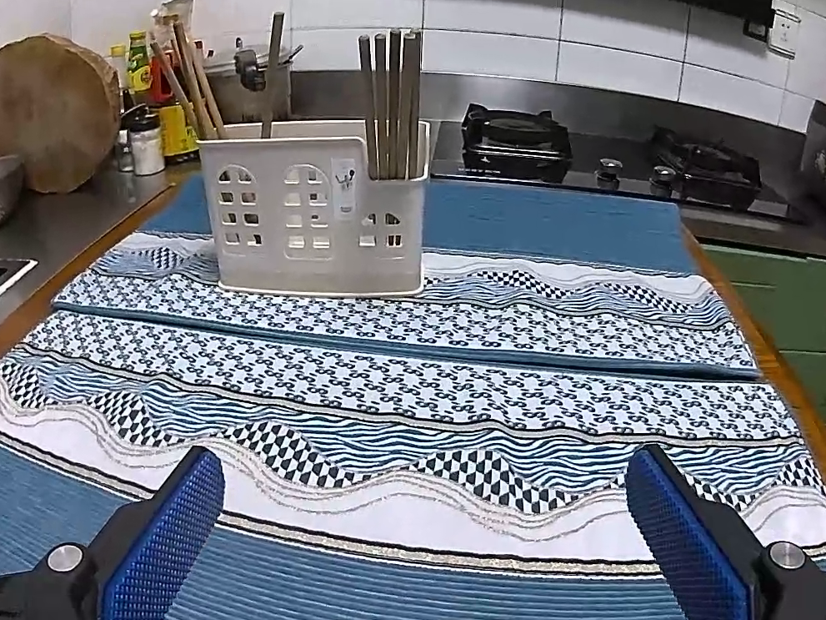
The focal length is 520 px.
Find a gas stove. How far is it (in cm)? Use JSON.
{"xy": [494, 145], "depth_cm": 94.1}
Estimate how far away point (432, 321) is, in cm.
42.6
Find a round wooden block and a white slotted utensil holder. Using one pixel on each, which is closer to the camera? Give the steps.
Round wooden block: pixel (45, 100), depth ~ 67.3 cm
White slotted utensil holder: pixel (299, 220), depth ~ 41.8 cm
Compare the depths: 41.8 < 67.3
Closer: white slotted utensil holder
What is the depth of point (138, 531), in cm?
7.4
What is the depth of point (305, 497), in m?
0.278
